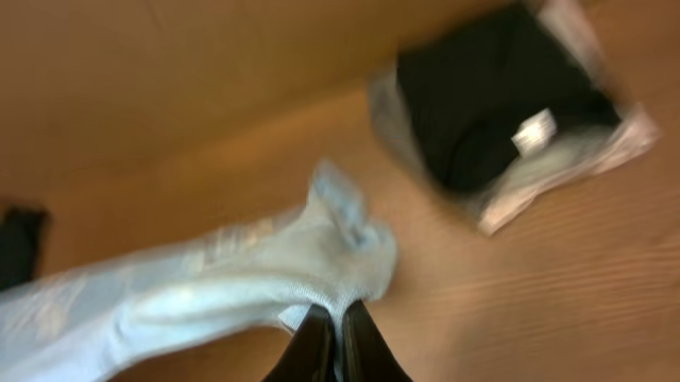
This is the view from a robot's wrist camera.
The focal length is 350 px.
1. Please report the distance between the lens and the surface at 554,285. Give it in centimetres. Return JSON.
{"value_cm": 44.5}
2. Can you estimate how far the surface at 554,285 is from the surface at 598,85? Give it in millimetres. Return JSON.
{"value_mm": 250}
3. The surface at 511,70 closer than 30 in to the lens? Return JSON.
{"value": true}
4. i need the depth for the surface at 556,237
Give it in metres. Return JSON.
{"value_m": 0.462}
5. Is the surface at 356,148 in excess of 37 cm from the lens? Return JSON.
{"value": true}
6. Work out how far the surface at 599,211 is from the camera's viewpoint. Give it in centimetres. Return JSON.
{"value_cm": 45.8}
